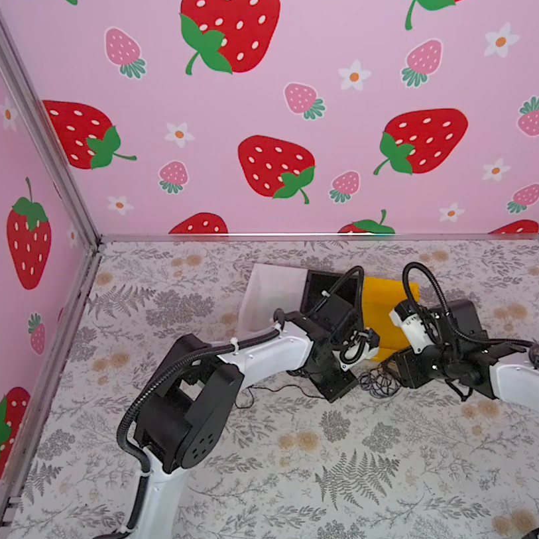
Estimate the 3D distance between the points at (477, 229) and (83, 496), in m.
1.086
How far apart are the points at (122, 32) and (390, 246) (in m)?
0.745
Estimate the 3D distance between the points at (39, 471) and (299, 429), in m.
0.473
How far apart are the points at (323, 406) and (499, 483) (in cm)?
33.9
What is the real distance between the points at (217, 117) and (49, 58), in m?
0.330
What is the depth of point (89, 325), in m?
1.068
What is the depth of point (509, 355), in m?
0.671
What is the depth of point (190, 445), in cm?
52.3
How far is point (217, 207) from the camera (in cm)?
120.0
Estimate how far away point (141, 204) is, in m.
1.196
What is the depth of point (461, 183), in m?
1.150
